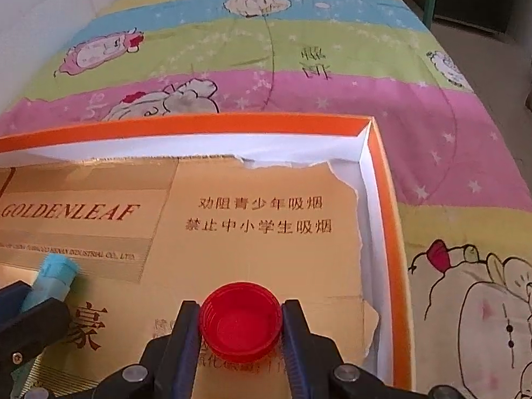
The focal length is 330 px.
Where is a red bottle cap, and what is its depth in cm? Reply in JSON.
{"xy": [241, 328], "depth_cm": 11.9}
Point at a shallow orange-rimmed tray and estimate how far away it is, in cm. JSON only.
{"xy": [165, 126], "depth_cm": 18.0}
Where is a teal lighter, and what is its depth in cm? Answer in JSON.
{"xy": [57, 269], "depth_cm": 14.3}
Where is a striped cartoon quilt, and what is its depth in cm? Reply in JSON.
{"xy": [354, 64], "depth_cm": 25.2}
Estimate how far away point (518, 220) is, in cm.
15.3
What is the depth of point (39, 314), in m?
0.120
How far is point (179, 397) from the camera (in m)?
0.077
